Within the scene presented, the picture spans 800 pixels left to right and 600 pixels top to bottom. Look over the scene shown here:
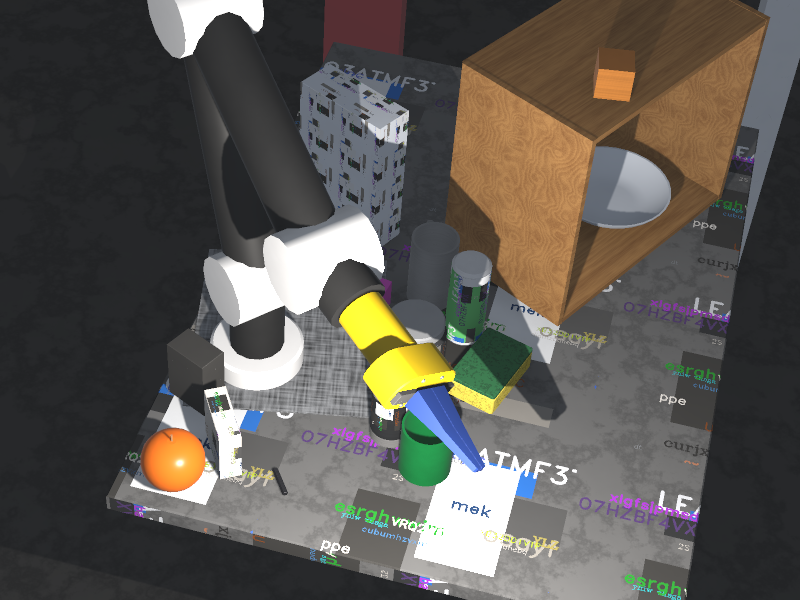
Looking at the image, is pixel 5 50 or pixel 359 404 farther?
pixel 5 50

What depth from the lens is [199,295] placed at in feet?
10.905

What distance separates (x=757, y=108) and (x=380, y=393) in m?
1.653

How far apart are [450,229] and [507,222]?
77 mm

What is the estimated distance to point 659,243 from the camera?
2.285m

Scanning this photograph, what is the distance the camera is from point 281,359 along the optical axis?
2.037 m

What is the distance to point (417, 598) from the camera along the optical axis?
2821 mm

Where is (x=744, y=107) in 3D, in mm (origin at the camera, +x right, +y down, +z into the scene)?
(492, -275, 2249)

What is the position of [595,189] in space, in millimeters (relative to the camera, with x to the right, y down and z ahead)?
(292, -165, 2351)

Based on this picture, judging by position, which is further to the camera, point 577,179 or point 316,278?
point 577,179

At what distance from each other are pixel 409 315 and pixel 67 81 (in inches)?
80.78

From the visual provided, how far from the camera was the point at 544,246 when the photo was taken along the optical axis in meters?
2.096

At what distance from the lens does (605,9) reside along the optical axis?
2.133 meters

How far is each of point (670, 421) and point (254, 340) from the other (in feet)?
1.805

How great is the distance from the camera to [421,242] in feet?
7.064

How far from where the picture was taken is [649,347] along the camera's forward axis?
2.145 m

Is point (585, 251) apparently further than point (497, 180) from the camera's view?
Yes
